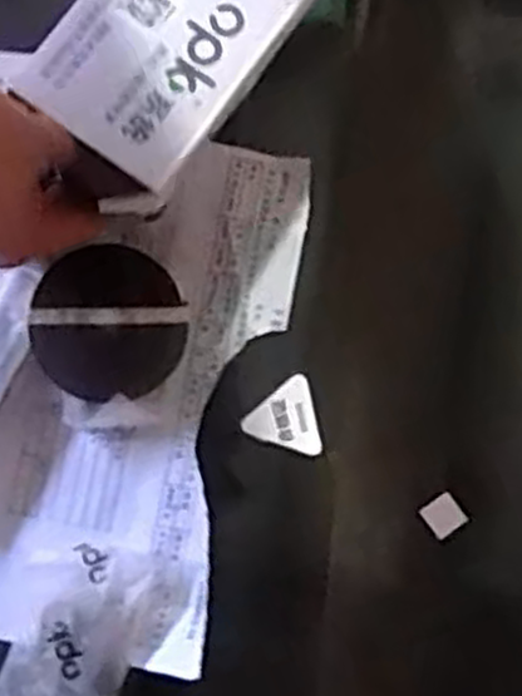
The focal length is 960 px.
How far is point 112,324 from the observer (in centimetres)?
51.2

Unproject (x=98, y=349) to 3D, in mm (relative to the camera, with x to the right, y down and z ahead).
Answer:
(-87, 1, 509)

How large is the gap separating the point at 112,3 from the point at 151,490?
260 millimetres

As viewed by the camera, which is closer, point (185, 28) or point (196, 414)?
point (185, 28)

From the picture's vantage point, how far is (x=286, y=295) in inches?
21.45

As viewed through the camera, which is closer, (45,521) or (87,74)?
(87,74)

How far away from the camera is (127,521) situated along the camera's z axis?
0.532 meters

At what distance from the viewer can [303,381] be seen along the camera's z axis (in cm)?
54.3

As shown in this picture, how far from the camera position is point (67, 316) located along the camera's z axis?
0.509m

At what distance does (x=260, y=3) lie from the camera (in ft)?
1.613

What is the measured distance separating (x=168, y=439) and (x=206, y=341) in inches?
2.33

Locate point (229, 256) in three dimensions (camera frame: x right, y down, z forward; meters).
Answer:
(-0.019, -0.053, 0.552)

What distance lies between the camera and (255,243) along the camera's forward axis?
1.807 feet

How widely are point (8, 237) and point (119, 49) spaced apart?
0.379ft

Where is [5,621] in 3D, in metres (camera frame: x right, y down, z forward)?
(-0.137, 0.146, 0.510)

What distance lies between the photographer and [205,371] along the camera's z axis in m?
0.539

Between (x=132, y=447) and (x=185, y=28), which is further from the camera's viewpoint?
(x=132, y=447)

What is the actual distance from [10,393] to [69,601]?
11.5 centimetres

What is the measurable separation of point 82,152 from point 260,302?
13.5 cm

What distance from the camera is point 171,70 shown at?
481 millimetres

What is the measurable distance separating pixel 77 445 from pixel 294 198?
0.614ft
